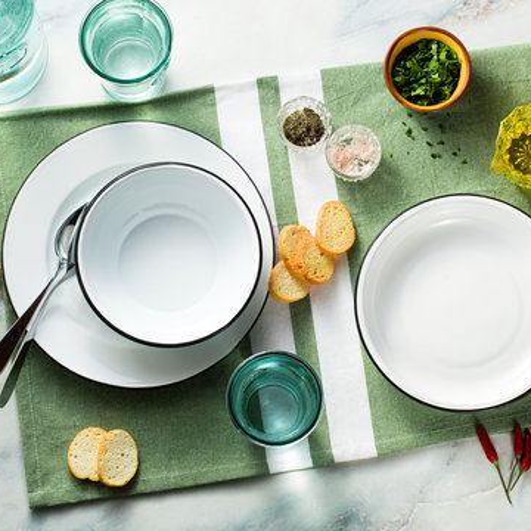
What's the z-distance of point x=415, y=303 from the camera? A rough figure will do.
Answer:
Looks like 41in.
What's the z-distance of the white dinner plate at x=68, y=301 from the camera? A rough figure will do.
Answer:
Looks like 40in.
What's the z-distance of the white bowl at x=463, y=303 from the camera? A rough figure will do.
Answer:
Looks like 41in.
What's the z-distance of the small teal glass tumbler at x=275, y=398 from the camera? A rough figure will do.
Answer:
Looks like 41in.
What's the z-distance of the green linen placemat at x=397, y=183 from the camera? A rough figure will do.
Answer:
Looks like 42in.
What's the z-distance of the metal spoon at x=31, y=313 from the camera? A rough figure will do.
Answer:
Looks like 39in.
